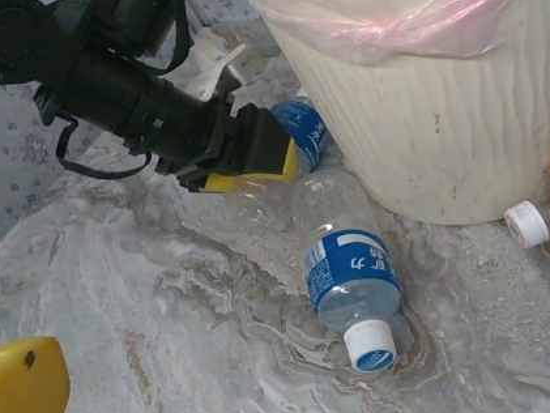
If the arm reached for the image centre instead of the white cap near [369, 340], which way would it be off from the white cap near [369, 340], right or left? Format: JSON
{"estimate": "left"}
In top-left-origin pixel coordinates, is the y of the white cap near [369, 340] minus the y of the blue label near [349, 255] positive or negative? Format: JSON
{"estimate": "positive"}
